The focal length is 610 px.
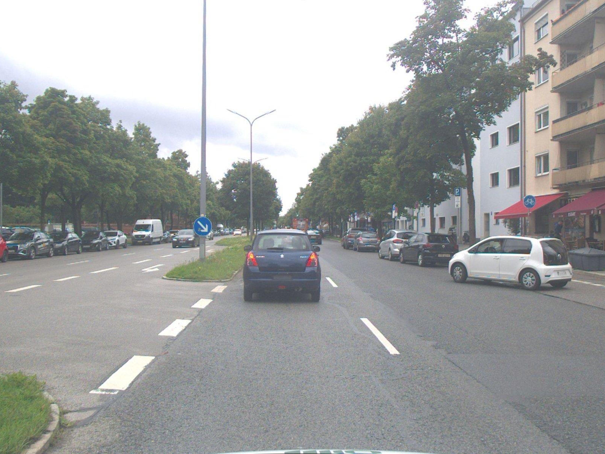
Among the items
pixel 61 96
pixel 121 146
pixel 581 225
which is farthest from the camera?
pixel 121 146

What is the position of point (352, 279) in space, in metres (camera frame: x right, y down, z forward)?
(1.53, 1.56, 18.91)

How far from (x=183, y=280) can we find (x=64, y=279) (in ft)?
13.0

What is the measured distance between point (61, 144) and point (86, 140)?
118 inches

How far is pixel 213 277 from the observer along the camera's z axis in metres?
17.6

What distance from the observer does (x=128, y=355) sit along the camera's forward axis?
24.0 ft

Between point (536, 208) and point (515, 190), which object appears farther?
point (515, 190)

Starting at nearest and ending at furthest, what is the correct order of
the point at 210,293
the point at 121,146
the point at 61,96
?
1. the point at 210,293
2. the point at 61,96
3. the point at 121,146

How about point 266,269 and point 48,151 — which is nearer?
point 266,269

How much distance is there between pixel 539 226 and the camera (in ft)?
129

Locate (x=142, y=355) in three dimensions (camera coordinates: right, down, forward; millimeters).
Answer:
(-1922, 1472, 7339)

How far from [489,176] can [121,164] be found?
29.5 metres

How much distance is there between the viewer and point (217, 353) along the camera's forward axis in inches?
303

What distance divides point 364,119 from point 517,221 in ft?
58.4

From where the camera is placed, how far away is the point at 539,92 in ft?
127

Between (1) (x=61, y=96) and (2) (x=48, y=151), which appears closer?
(2) (x=48, y=151)

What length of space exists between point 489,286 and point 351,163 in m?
34.8

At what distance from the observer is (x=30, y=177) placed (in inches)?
1354

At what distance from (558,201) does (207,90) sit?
24.9 meters

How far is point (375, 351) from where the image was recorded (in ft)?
25.8

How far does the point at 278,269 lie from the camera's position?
12521mm

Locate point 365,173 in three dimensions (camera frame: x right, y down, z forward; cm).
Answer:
(534, -433, 5219)

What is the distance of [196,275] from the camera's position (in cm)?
1737
